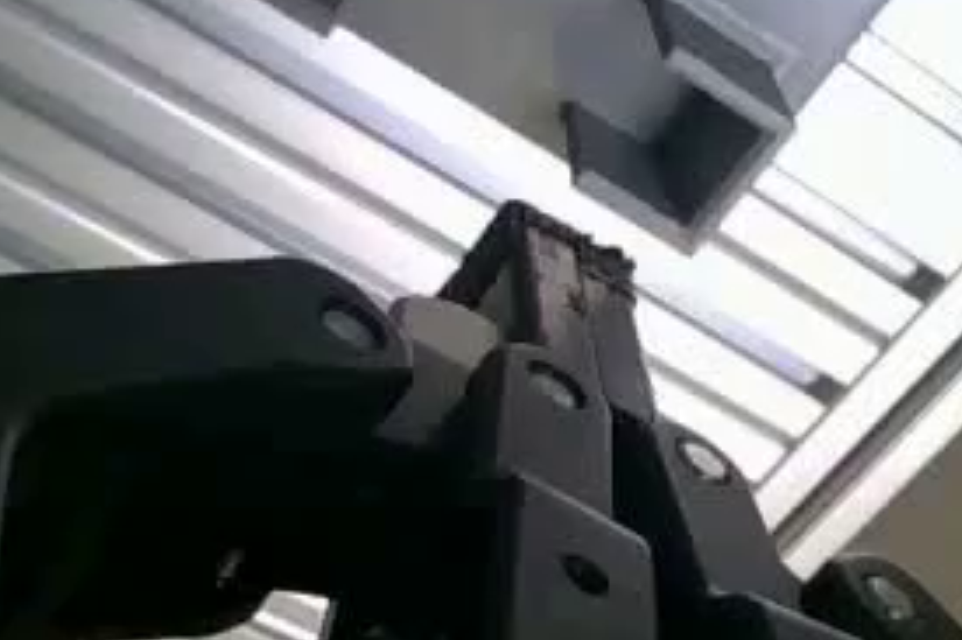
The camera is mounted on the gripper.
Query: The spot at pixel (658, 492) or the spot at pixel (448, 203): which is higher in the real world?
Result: The spot at pixel (658, 492).
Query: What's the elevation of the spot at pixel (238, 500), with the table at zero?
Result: Roughly 23.3 cm.
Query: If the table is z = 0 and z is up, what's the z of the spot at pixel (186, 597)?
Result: Roughly 23.5 cm.
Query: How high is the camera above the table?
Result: Roughly 31.4 cm.
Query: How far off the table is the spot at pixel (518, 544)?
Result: Roughly 24.5 cm.
